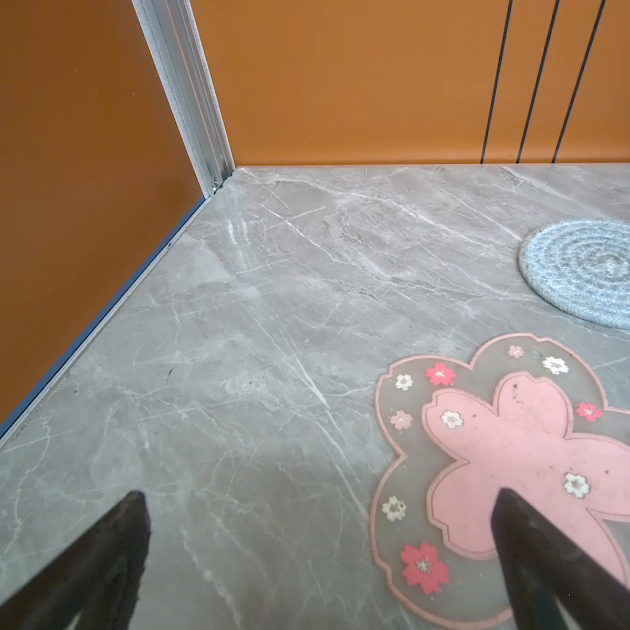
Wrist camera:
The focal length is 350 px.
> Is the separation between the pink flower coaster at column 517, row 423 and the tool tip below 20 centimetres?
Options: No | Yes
Yes
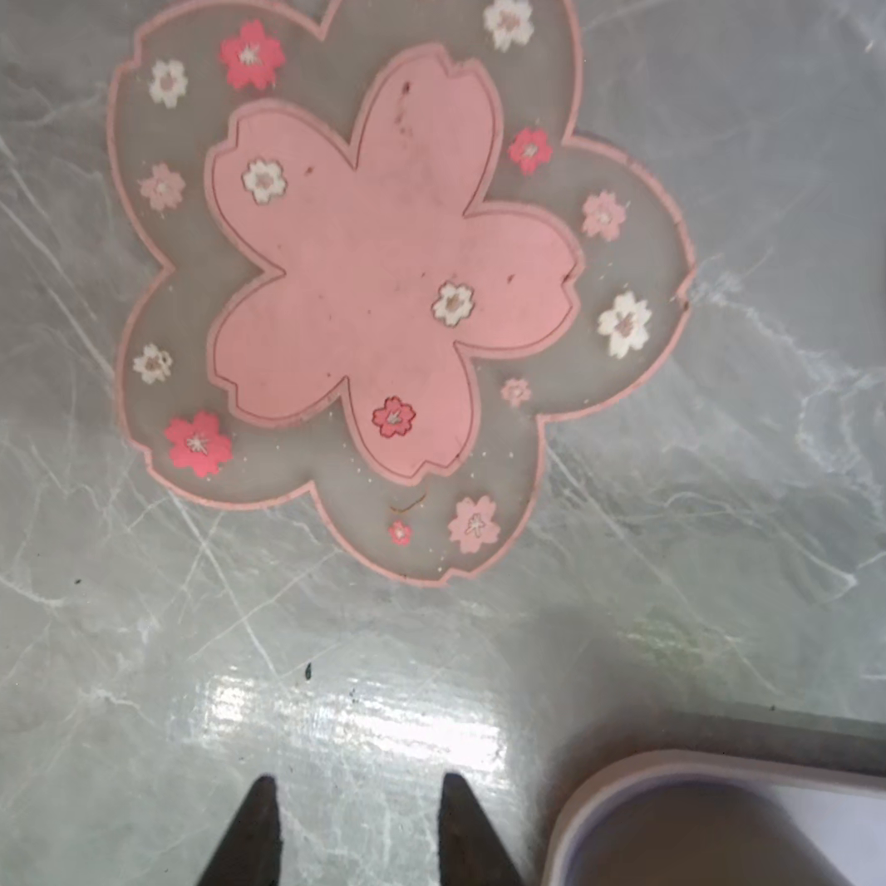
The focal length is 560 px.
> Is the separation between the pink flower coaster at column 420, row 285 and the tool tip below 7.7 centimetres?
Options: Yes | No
No
